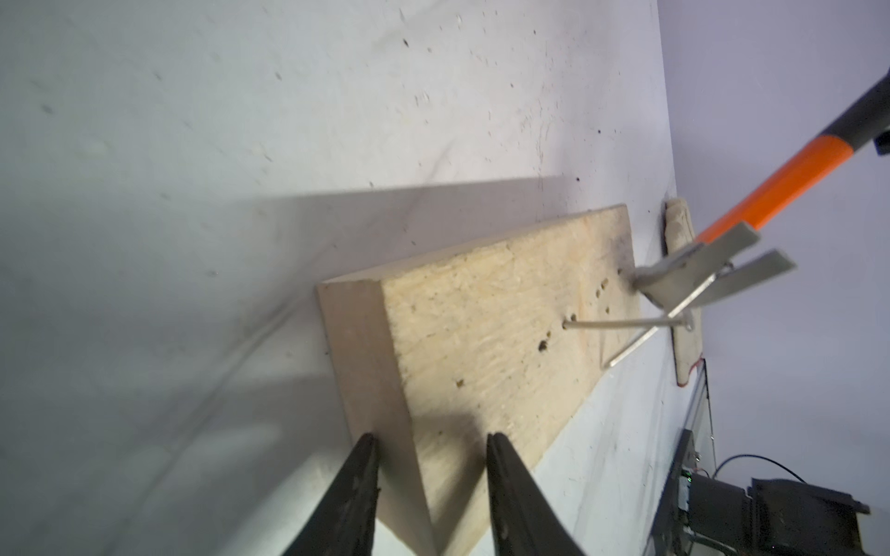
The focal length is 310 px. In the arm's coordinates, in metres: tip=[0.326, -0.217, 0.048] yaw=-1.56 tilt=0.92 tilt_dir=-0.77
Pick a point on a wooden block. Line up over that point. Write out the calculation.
Wooden block: at (459, 362)
Going straight down, the gripper lands at: (438, 451)
Error right in the picture ≈ 0.000 m
Error up in the picture ≈ 0.025 m
Picture right, in the arm's axes = (cos(yaw), sin(yaw)) = (cos(-1.56), sin(-1.56)) = (0.011, -1.000)
Picture up, in the arm's axes = (-sin(yaw), cos(yaw)) = (1.000, 0.011)
Move = error right · picture right + error up · picture up = 0.000 · (0.011, -1.000) + 0.025 · (1.000, 0.011) = (0.025, 0.000) m
Target = tip + move = (0.326, -0.217) + (0.025, 0.000) = (0.351, -0.217) m
Length of the move = √(0.025² + 0.000²) = 0.025 m
Lined up before moving (within 0.02 m)? 0.025 ≥ 0.02, so no
